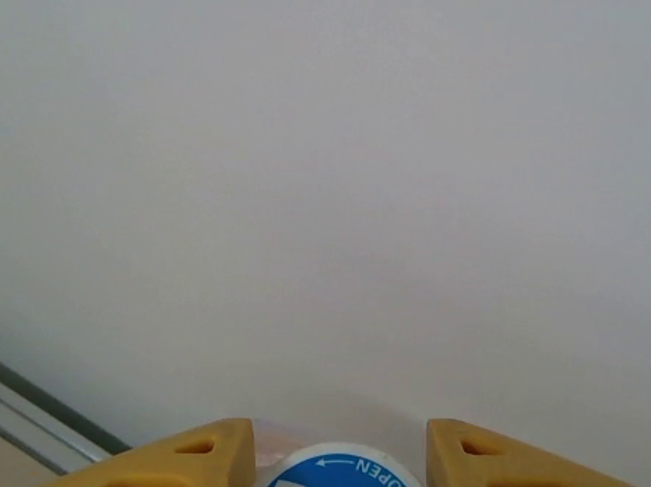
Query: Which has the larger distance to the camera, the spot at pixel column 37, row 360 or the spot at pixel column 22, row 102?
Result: Between the spot at pixel column 37, row 360 and the spot at pixel column 22, row 102, the object deeper in the scene is the spot at pixel column 37, row 360.
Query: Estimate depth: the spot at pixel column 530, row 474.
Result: From the lens, the spot at pixel column 530, row 474 is about 72 millimetres away.
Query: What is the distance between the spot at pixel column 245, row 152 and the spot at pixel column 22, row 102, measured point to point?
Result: The straight-line distance between the spot at pixel column 245, row 152 and the spot at pixel column 22, row 102 is 244 millimetres.
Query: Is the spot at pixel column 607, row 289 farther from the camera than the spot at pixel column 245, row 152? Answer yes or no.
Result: No
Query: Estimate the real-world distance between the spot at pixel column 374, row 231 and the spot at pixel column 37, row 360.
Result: distance from the spot at pixel column 374, row 231 to the spot at pixel column 37, row 360 is roughly 467 millimetres
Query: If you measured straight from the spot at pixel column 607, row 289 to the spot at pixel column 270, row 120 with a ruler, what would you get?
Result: The vector from the spot at pixel column 607, row 289 to the spot at pixel column 270, row 120 has a length of 279 millimetres.
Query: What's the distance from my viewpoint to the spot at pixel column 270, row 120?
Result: In camera coordinates, the spot at pixel column 270, row 120 has a depth of 453 millimetres.
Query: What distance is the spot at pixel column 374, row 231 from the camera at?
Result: Along the camera's viewing axis, the spot at pixel column 374, row 231 is 451 millimetres out.
